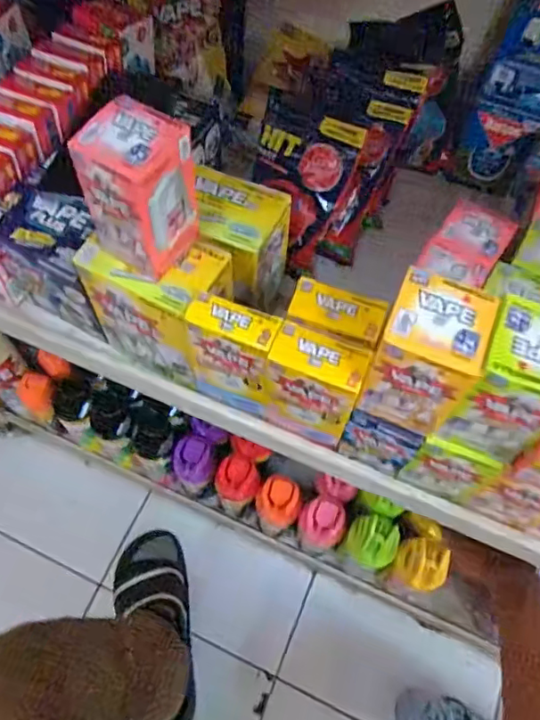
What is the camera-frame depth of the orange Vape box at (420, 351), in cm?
32.5
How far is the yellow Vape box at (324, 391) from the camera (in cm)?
39.4
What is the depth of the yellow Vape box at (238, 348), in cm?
40.3
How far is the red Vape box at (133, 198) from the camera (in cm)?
35.2
